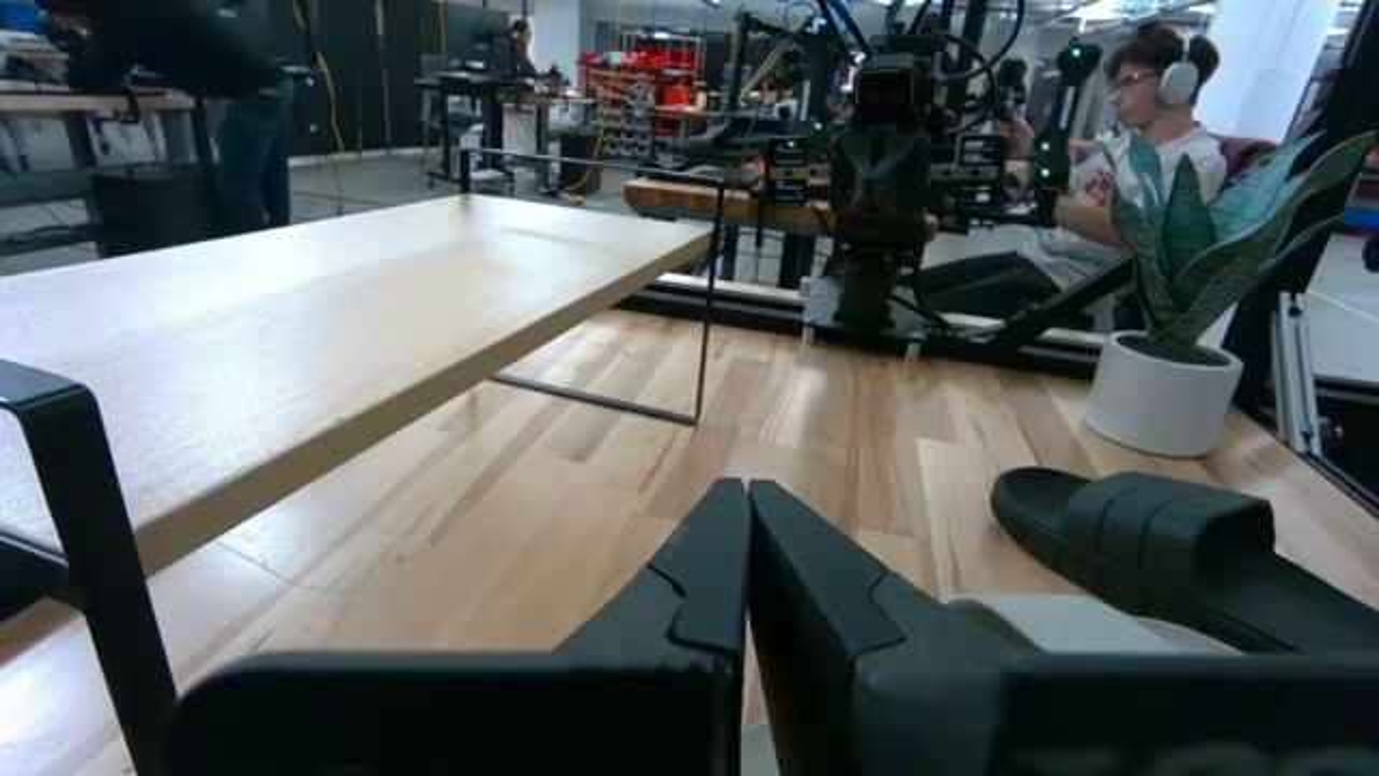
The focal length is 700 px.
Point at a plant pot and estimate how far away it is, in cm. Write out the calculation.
Position in the image: (1160, 399)
Endpoints: (1148, 452), (1171, 360)
Size in pixels = √((1171 - 1148)² + (452 - 360)²) = 95 px
True size ≈ 7.7 cm
Distance from the camera = focal length · true size / size in pixels = 700 · 7.7 / 95 = 56.7 cm
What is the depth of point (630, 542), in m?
0.393
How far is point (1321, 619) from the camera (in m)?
0.335
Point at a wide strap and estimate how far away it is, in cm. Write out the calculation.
Position in the image: (1151, 520)
Endpoints: (1068, 512), (1271, 551)
Size in pixels = √((1271 - 1068)² + (551 - 512)²) = 207 px
True size ≈ 10.7 cm
Distance from the camera = focal length · true size / size in pixels = 700 · 10.7 / 207 = 36.2 cm
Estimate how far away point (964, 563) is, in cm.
40.0
